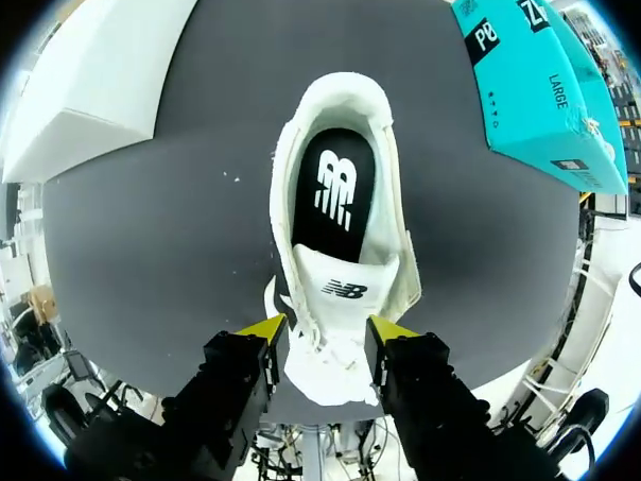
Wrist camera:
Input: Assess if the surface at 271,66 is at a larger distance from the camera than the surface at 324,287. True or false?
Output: True.
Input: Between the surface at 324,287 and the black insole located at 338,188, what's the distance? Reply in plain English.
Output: The distance is about 7.5 cm.
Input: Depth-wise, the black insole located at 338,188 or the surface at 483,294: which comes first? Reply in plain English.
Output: That's the black insole located at 338,188.
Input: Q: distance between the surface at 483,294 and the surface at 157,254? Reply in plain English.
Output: 41.5 cm or so.
